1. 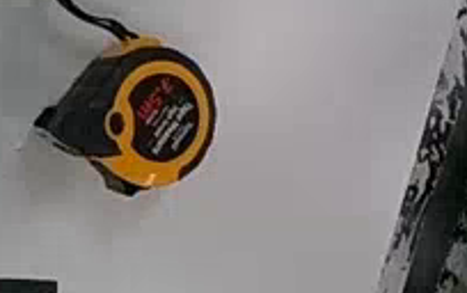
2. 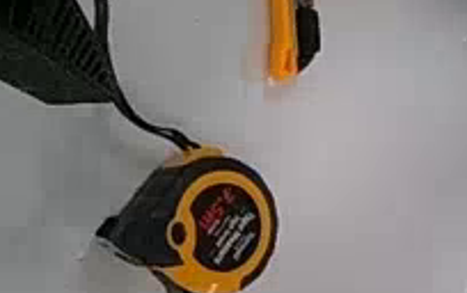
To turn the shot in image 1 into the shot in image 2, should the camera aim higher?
Yes
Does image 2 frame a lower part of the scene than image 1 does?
No
